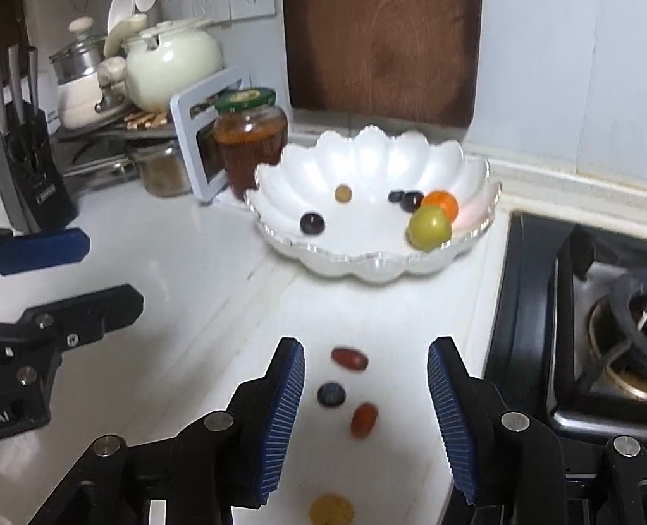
depth from camera for the black gas hob near (644, 326)
(Unit: centimeters)
24.9
Please tell me the depth of the white scalloped bowl near (379, 167) as seen from the camera. (Unit: centimeters)
52.6
Is the red oblong fruit near (350, 357) or point (338, 43) the nearer one?
red oblong fruit near (350, 357)
how far away is point (540, 2) from the camera in this shot
(Unit: centimeters)
32.9
Estimate how far the white scalloped bowl near (379, 167) lies from the dark blue berry near (331, 395) in the physical scene. (Unit: centimeters)
34.1
How far does the dark blue berry near (331, 395) lie from the point of view of this shot in centimeters?
28.8
what is distance between the red oblong fruit near (350, 357) and the black gas hob near (644, 326)
(Unit: centimeters)
26.0
Give me the range from the camera to point (226, 17). (Unit: centimeters)
52.0
